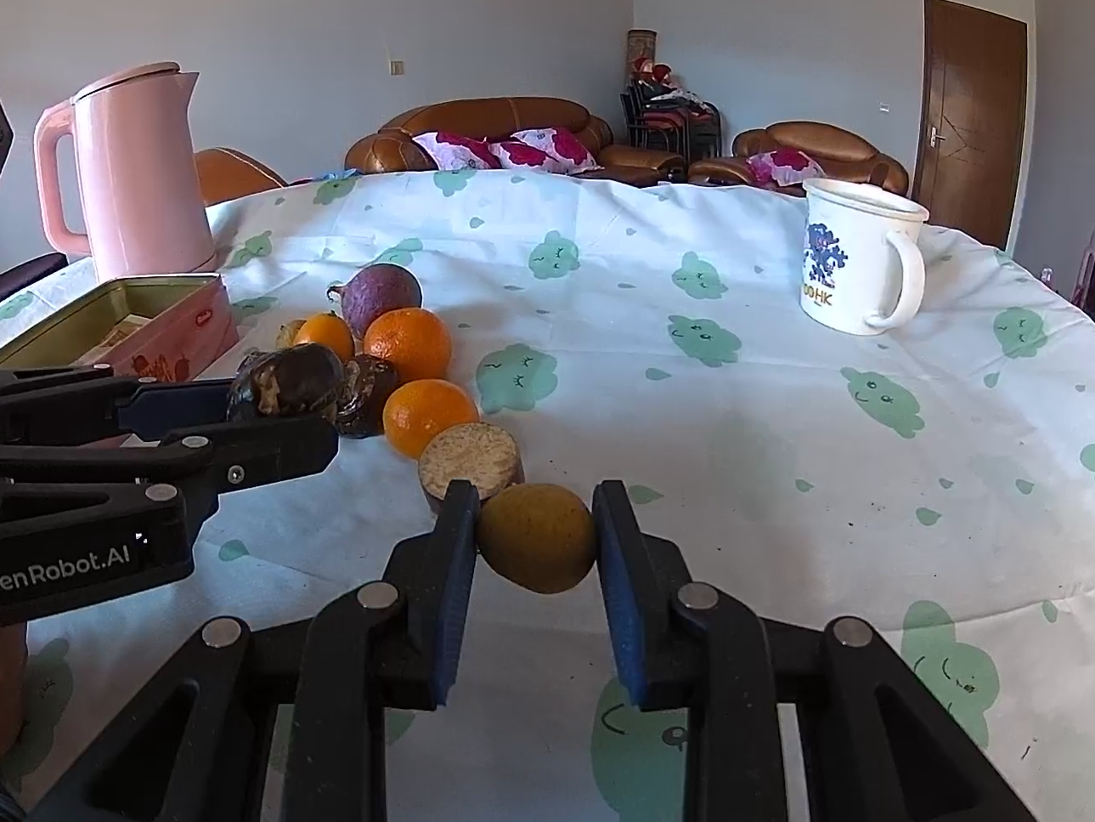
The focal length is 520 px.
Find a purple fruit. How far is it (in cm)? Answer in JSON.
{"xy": [380, 287], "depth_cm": 28.5}
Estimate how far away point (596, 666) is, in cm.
13.3
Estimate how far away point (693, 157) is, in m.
3.68
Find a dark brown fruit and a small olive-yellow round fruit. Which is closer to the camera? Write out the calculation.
Dark brown fruit: pixel (371, 379), depth ≈ 22.7 cm
Small olive-yellow round fruit: pixel (536, 533), depth ≈ 10.2 cm
Depths: 10.2 < 22.7
Closer: small olive-yellow round fruit
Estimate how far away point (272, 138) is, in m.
2.26
